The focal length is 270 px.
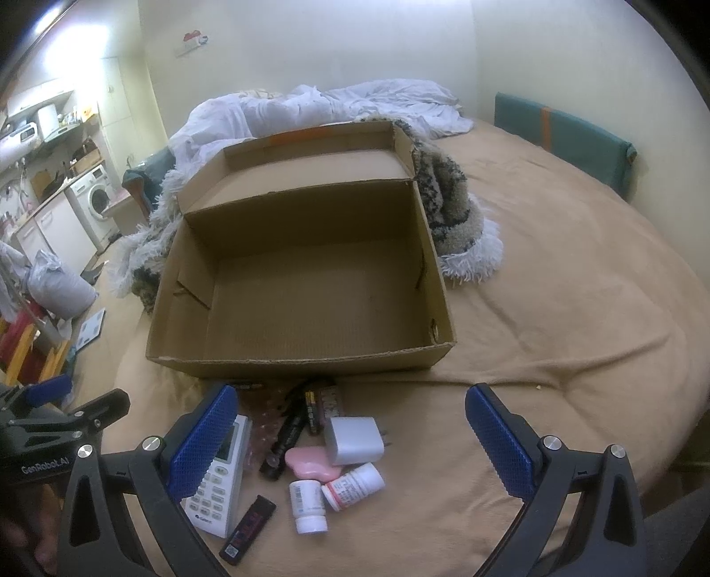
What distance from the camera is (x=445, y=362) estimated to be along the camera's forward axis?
0.28 m

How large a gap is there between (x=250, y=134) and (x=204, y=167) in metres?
0.45

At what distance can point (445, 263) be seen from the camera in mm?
350

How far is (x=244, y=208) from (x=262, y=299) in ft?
0.38

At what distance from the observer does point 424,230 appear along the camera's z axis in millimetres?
246

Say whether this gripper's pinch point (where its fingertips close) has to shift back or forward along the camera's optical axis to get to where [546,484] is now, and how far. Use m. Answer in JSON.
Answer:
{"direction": "back", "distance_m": 0.084}

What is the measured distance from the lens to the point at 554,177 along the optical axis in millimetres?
626

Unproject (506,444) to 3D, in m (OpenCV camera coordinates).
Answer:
(0.048, 0.043, 0.068)

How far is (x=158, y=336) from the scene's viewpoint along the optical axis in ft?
0.75

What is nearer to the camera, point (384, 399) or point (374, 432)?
point (374, 432)

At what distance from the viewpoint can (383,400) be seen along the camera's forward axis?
0.845 feet

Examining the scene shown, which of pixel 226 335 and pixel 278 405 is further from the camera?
pixel 226 335

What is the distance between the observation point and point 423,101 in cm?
116.3

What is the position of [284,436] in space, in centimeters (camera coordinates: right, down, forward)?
(-6.5, 12.1, 23.1)

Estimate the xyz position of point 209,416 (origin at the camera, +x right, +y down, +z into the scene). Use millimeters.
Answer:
(-51, 38, 82)

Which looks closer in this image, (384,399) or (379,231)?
(384,399)

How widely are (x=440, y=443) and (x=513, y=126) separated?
1.51m

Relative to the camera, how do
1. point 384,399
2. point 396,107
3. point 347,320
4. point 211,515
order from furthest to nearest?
1. point 396,107
2. point 347,320
3. point 384,399
4. point 211,515

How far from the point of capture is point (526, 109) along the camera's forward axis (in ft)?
2.81

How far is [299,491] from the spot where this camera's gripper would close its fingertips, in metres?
0.13

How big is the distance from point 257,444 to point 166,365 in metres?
0.12

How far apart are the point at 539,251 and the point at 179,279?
531 millimetres

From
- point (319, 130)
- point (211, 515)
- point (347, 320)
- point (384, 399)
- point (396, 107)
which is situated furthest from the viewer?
point (396, 107)

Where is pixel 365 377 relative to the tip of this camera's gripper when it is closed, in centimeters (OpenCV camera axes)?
(1.2, 3.5, 14.6)

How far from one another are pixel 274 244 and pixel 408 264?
179 millimetres

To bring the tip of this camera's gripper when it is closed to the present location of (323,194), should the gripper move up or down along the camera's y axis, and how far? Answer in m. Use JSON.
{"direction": "up", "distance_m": 0.159}

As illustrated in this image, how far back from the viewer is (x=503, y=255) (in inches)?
14.83
